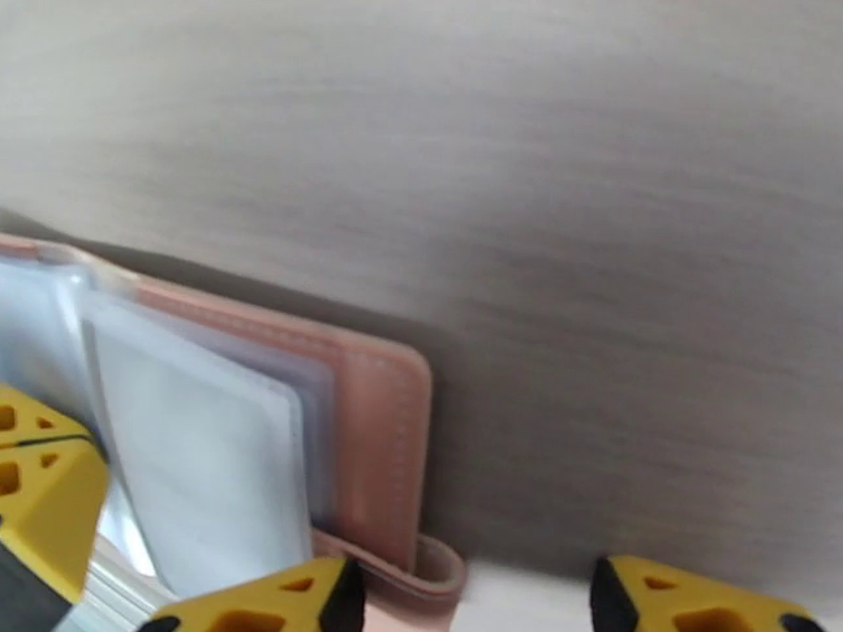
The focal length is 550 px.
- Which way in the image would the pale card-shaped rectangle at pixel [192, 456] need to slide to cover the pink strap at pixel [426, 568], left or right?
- Right.
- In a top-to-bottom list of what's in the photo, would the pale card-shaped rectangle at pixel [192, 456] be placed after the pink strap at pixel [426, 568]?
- No.
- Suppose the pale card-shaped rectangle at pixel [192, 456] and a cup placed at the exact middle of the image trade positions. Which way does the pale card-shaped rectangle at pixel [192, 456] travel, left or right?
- Right.
